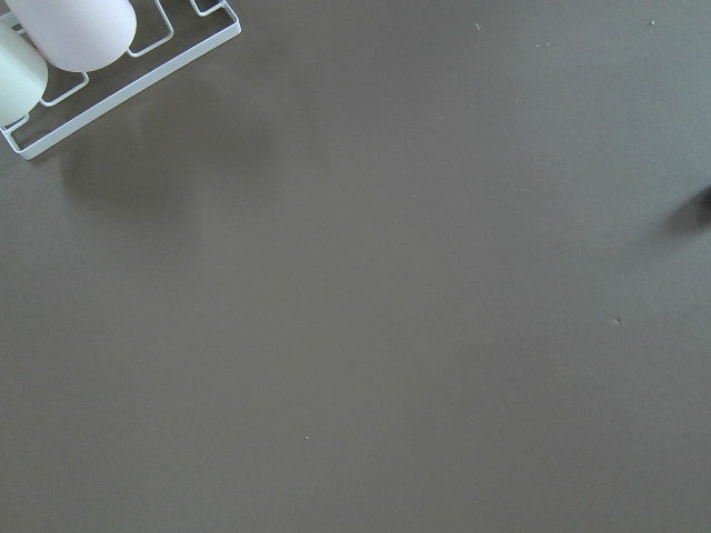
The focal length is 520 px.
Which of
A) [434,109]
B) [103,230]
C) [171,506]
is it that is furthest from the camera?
[434,109]

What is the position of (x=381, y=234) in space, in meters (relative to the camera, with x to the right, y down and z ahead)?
(0.022, -0.030, 0.453)

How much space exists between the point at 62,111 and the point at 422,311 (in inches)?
14.32

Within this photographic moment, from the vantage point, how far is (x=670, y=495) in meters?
0.41

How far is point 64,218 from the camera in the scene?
1.458ft

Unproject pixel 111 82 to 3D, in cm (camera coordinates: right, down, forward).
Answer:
(-22.1, -16.9, 46.6)

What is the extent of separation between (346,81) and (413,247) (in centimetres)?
17.0

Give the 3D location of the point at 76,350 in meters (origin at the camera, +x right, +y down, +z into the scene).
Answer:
(-0.228, 0.066, 0.421)

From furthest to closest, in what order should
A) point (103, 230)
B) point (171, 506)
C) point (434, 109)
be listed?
point (434, 109) → point (103, 230) → point (171, 506)

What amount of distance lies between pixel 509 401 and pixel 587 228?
170 mm

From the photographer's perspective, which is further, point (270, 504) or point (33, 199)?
point (33, 199)

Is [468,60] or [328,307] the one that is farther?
[468,60]

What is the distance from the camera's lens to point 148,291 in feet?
1.42

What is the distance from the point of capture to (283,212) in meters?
0.45

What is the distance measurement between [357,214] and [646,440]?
0.30m

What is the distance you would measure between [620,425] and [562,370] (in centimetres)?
6.4

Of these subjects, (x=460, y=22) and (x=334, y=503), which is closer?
(x=334, y=503)

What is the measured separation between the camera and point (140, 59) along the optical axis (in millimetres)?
472

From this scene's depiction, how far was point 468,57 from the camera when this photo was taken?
49.4 cm

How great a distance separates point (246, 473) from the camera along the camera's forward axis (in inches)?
16.00

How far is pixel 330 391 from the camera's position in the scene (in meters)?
0.42

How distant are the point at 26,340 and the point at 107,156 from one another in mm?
170

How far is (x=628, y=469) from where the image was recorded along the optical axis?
418 millimetres
